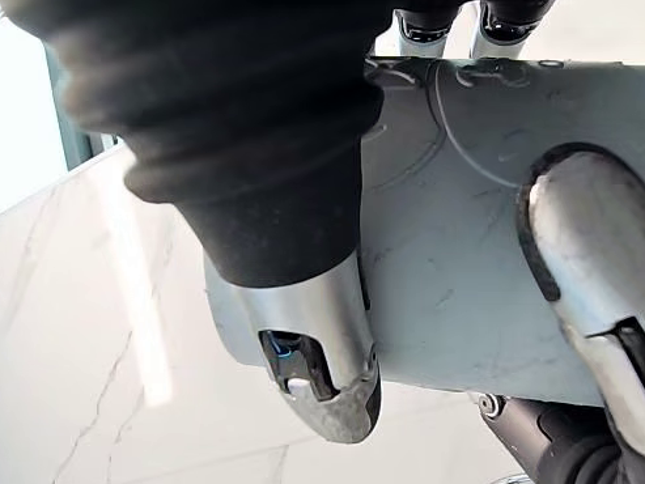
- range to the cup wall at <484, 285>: 8cm
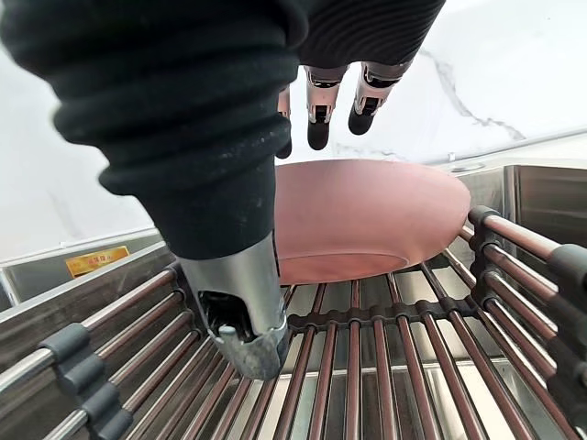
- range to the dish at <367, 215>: 10cm
